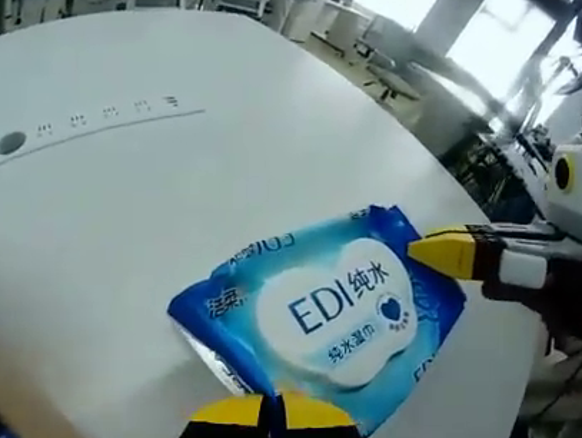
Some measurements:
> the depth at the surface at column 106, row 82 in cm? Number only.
34
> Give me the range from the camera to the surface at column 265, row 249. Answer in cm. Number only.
14
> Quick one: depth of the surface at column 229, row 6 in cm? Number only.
223
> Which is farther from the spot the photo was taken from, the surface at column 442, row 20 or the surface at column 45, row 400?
surface at column 442, row 20
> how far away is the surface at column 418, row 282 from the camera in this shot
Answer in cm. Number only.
18
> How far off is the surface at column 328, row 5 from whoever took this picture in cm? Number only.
311
